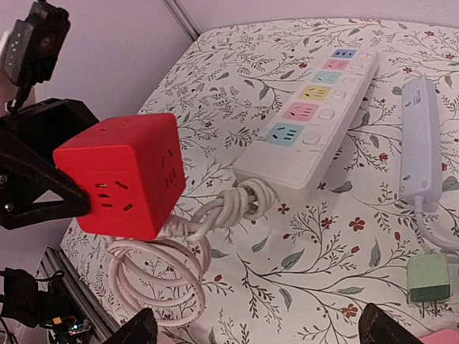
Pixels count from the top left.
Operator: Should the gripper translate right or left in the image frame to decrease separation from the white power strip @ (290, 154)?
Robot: Right.
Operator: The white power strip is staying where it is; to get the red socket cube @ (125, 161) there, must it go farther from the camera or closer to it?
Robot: Farther.
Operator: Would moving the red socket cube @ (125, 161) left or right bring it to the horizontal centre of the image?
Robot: Right.
